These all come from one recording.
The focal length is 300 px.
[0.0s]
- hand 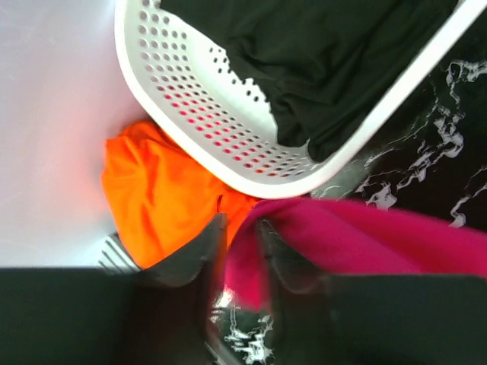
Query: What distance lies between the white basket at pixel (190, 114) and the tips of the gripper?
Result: 16 cm
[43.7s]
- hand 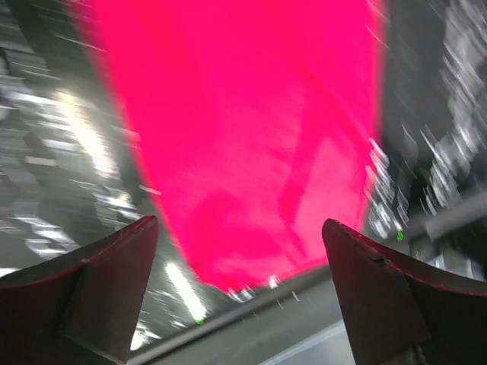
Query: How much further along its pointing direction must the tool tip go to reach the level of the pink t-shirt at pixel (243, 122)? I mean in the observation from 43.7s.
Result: 14 cm
